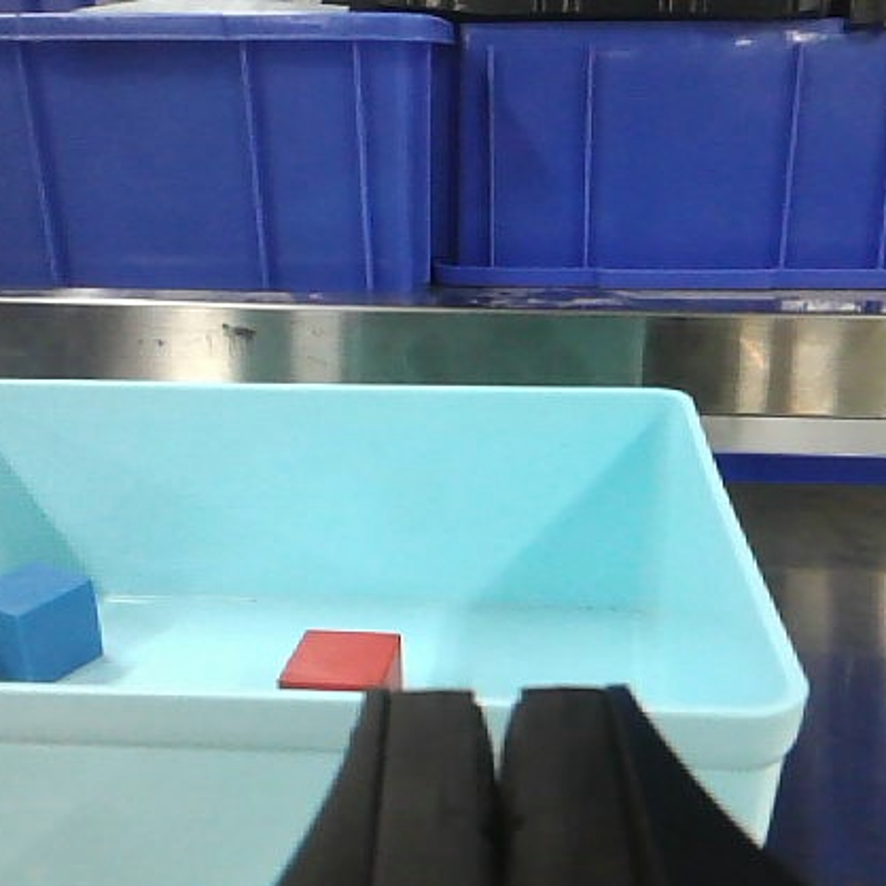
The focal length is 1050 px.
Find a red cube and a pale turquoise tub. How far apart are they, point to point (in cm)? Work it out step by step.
Red cube: at (342, 658), depth ≈ 34.6 cm
Pale turquoise tub: at (734, 556), depth ≈ 29.0 cm
Gap in the image plane ≈ 12.3 cm
Depth gap = 34.6 - 29.0 = 5.6 cm
Distance = √(gap in the image plane² + depth gap²) = √(12.3² + 5.6²) = 13.5 cm
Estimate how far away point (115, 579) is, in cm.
46.3
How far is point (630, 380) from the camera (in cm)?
58.6
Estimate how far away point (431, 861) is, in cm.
8.3
